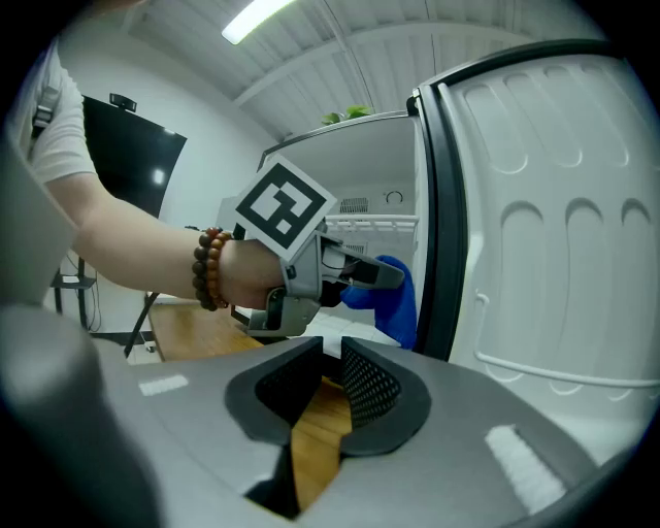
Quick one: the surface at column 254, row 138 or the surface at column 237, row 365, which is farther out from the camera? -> the surface at column 254, row 138
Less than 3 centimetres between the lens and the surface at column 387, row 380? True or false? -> false
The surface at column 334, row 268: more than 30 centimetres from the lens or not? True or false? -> false
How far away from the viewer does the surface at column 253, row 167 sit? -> 176.4 centimetres
